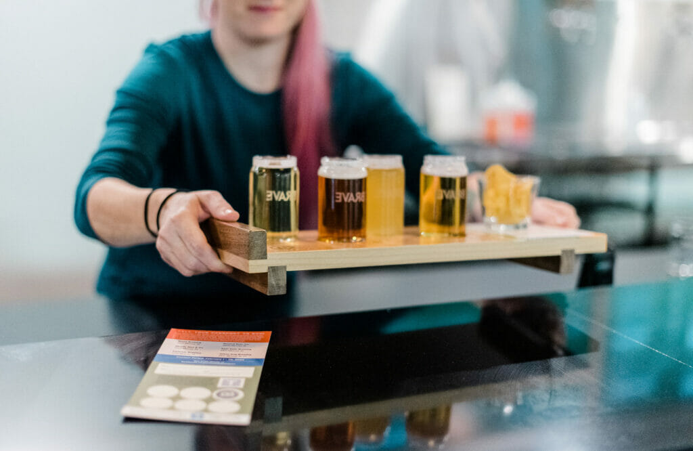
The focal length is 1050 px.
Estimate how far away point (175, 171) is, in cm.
162.5
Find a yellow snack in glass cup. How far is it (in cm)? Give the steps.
Location: (507, 198)
Endpoints: (504, 168), (510, 229)
Apparent size = sqrt((510 - 504)^2 + (229 - 168)^2) = 61 px
Actual size: about 8.0 cm
Distance from the camera = focal length * actual size / apparent size = 1050 * 8.0 / 61 = 137.7 cm
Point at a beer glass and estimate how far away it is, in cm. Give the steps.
Location: (275, 196)
Endpoints: (271, 156), (279, 240)
Apparent size = sqrt((279 - 271)^2 + (240 - 156)^2) = 84 px
Actual size: about 9.9 cm
Distance from the camera = focal length * actual size / apparent size = 1050 * 9.9 / 84 = 123.8 cm
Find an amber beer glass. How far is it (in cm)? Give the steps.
Location: (342, 200)
Endpoints: (342, 158), (342, 241)
Apparent size = 241 - 158 = 83 px
Actual size: about 9.7 cm
Distance from the camera = focal length * actual size / apparent size = 1050 * 9.7 / 83 = 122.7 cm
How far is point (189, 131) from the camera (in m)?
1.593
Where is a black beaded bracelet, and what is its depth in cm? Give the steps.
Location: (147, 215)
Endpoints: (150, 234), (151, 188)
Apparent size = sqrt((151 - 150)^2 + (234 - 188)^2) = 46 px
Actual size: about 5.5 cm
Distance from the camera = focal length * actual size / apparent size = 1050 * 5.5 / 46 = 125.5 cm
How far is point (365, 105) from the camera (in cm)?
171.0
